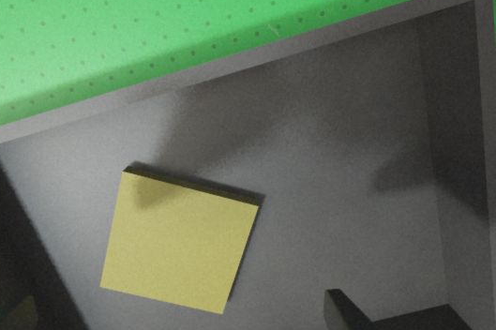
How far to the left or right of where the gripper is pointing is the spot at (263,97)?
Right: 3.3 centimetres
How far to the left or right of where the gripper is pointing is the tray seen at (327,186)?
Right: 6.6 centimetres
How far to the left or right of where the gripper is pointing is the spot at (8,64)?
Left: 8.3 centimetres
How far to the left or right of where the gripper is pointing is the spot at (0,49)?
Left: 8.6 centimetres
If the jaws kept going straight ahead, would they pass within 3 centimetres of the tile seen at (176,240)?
Yes
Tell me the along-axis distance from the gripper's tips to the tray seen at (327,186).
5.9 centimetres
